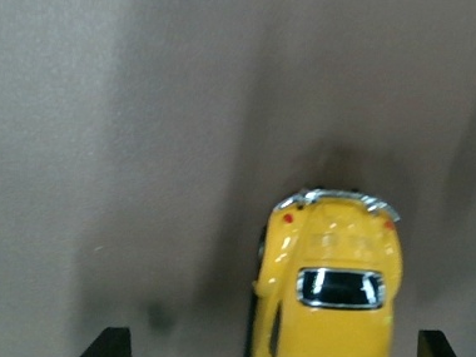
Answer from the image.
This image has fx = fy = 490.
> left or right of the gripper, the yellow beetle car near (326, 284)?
right
